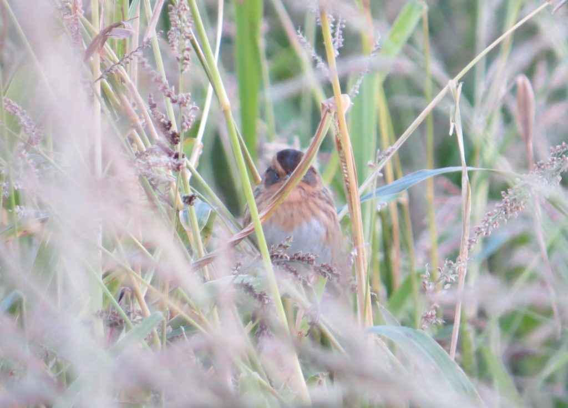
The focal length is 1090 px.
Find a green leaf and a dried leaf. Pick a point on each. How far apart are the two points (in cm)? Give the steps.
Green leaf: at (411, 181), depth ≈ 66.1 cm
Dried leaf: at (526, 112), depth ≈ 68.1 cm
Gap across the image ≈ 8.5 cm
Depth gap = 68.1 − 66.1 = 2.0 cm
Total distance = √(gap across the image² + depth gap²) = √(8.5² + 2.0²) = 8.7 cm
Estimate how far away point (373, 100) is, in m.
0.83
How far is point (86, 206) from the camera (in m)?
0.44
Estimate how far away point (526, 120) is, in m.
0.68
